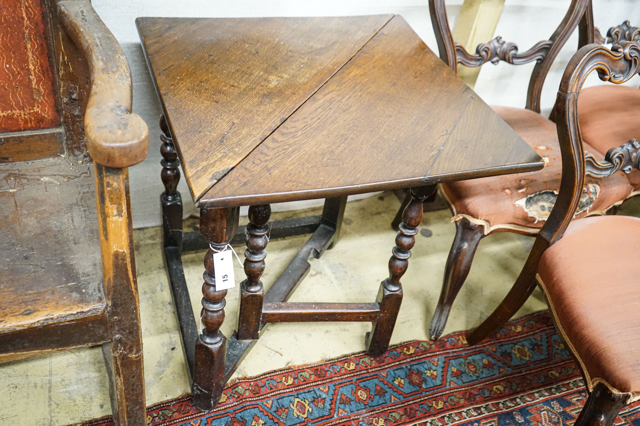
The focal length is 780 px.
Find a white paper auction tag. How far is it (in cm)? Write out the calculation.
Pixel: (224, 269)
Edges: (223, 251), (224, 289)
Size in the image = √((224 − 223)² + (289 − 251)²) = 38 px
Actual size ≈ 9.7 cm
Distance from the camera = focal length × actual size / size in the image = 780 × 9.7 / 38 = 199.1 cm
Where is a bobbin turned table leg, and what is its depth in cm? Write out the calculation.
Pixel: (212, 310)
Edges: (205, 408), (220, 209)
Size in the image = √((220 − 205)² + (408 − 209)²) = 200 px
Actual size ≈ 53.5 cm
Distance from the camera = focal length × actual size / size in the image = 780 × 53.5 / 200 = 208.7 cm
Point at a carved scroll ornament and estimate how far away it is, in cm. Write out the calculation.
Pixel: (502, 53)
Edges: (457, 55), (548, 50)
Size in the image = √((548 − 457)² + (55 − 50)²) = 91 px
Actual size ≈ 30.0 cm
Distance from the camera = focal length × actual size / size in the image = 780 × 30.0 / 91 = 257.1 cm
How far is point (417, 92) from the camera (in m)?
2.161
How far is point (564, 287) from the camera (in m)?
2.093
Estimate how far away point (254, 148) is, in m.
1.841
